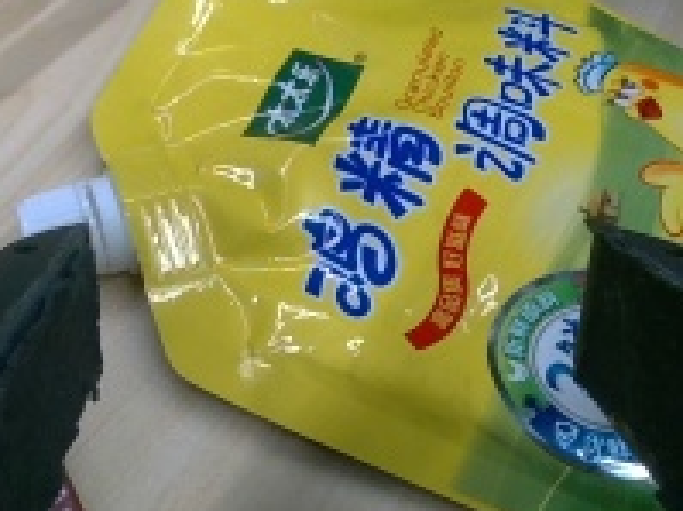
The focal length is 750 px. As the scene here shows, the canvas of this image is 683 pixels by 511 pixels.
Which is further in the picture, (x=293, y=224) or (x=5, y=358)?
(x=293, y=224)

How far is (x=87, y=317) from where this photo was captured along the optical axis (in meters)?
0.091

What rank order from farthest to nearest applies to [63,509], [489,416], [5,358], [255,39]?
[255,39]
[489,416]
[63,509]
[5,358]

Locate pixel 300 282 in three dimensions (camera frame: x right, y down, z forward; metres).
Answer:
(-0.009, 0.006, 0.157)

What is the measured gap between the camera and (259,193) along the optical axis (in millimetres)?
164

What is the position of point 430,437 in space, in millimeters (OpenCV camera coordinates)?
(17, 35, 148)

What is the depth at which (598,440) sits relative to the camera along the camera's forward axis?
14.5cm

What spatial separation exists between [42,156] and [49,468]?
11.9cm

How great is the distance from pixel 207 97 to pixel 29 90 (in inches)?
1.96

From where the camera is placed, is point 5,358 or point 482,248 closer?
point 5,358

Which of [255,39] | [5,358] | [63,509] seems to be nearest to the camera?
[5,358]

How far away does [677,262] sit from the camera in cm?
8.9

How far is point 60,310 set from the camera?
7.9 cm

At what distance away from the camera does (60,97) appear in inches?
7.38

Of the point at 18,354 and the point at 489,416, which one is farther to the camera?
the point at 489,416

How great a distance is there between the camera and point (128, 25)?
0.204m

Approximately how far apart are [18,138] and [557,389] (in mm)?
137

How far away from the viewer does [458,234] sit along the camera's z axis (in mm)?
164

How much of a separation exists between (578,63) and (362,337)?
9.3cm

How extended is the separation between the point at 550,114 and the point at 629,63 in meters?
0.032

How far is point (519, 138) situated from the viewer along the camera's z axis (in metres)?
0.174

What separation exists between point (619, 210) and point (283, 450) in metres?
0.090

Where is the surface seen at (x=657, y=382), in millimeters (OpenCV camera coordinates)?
(35, 14, 87)
